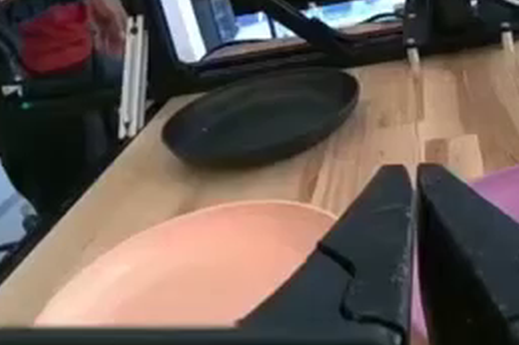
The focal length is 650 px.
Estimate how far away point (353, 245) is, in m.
0.074
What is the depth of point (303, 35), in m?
0.771
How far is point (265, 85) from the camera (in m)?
0.721
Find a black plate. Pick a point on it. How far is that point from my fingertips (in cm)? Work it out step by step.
Where the fingertips would meet: at (414, 190), depth ≈ 10.9 cm
Black plate: at (255, 121), depth ≈ 66.0 cm
Ahead = object depth − fingertip depth = 66.0 − 10.9 = 55.1 cm
Right of the fingertips ≈ -10.8 cm
Down from the fingertips ≈ 2.4 cm
Straight-line distance = √(ahead² + right² + down²) = √(55.1² + (-10.8)² + 2.4²) = 56.2 cm
